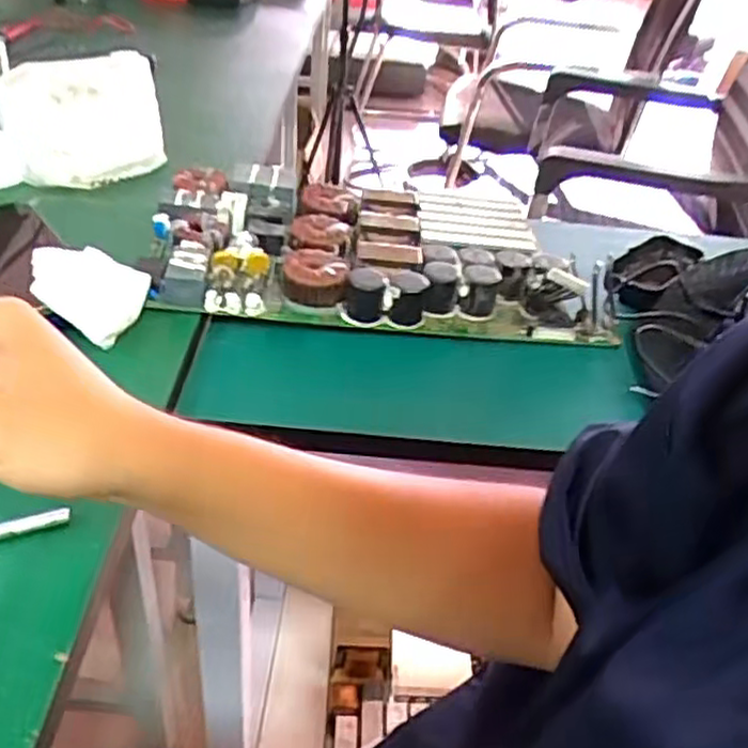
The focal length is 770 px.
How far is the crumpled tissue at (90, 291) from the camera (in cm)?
52.5
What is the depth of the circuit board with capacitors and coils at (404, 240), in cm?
61.6
